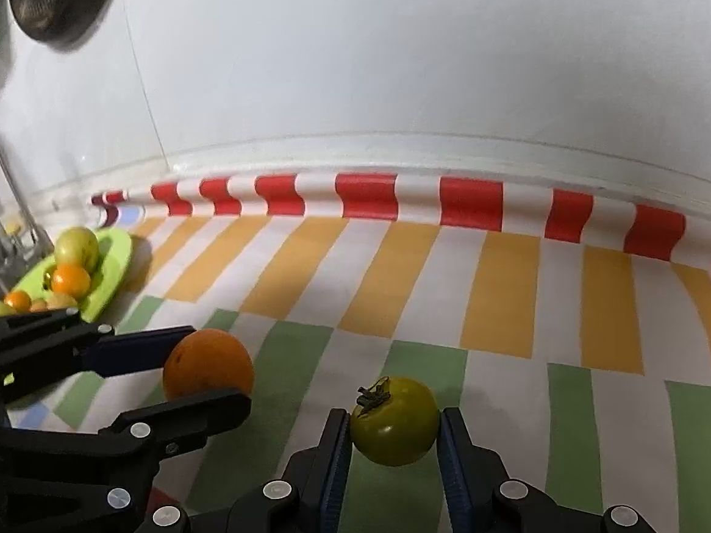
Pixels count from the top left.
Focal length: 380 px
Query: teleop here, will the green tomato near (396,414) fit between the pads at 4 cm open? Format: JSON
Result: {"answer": true}
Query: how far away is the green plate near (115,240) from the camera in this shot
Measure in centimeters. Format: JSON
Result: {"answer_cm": 27.9}
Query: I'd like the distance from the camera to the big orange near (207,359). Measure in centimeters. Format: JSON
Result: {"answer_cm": 13.7}
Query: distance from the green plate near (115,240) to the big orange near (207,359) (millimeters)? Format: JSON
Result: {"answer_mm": 253}
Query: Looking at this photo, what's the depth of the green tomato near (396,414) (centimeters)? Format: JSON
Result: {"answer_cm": 10.5}
